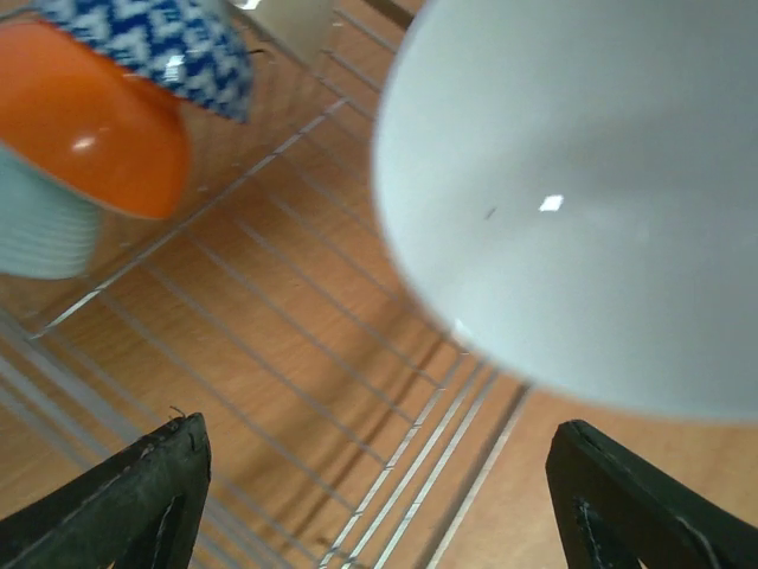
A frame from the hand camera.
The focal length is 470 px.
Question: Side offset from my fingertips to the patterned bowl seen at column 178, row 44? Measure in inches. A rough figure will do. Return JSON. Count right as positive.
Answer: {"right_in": -4}

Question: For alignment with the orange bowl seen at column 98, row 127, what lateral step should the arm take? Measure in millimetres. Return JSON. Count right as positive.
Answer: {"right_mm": -124}

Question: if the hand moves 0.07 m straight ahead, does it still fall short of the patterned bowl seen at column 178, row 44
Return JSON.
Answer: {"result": true}

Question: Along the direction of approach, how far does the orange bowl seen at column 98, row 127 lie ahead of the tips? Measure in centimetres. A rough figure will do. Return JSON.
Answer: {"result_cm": 14}

